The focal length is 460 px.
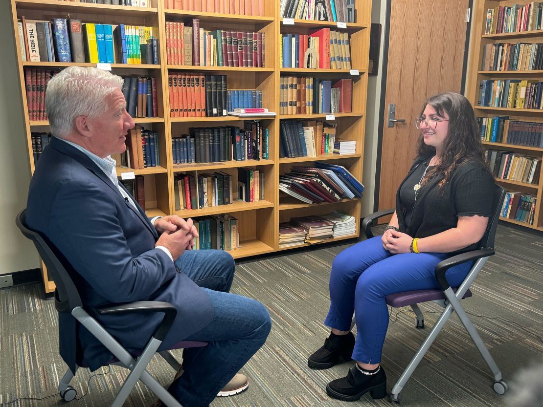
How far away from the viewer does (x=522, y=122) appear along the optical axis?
418 cm

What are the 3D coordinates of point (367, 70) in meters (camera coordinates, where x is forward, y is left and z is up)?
(3.54, -0.74, 1.04)

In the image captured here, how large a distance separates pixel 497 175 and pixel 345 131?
172cm

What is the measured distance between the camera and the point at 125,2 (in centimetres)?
275

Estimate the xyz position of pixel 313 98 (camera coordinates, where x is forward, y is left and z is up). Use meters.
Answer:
(3.51, -0.32, 0.81)

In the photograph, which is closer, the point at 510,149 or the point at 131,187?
the point at 131,187

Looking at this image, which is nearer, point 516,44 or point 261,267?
point 261,267

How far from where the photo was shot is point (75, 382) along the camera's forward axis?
79.3 inches

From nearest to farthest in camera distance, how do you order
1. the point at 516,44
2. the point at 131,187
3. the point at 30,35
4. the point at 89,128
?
1. the point at 89,128
2. the point at 30,35
3. the point at 131,187
4. the point at 516,44

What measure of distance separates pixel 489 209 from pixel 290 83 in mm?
1901

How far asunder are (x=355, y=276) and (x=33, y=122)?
198 cm

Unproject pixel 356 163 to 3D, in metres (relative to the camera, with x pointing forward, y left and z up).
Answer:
(3.74, -0.70, 0.33)

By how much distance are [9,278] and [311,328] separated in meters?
1.98

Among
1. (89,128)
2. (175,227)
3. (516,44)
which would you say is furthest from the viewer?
(516,44)

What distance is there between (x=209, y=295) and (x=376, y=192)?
9.59 feet

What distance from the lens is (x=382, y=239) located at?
2.08 metres

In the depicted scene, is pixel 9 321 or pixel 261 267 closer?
pixel 9 321

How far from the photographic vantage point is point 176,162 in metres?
3.12

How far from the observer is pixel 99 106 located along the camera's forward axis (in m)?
1.39

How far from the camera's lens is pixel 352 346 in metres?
2.16

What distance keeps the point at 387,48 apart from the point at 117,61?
2312 millimetres

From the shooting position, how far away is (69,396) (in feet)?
6.19

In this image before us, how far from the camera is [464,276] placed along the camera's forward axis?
1914mm
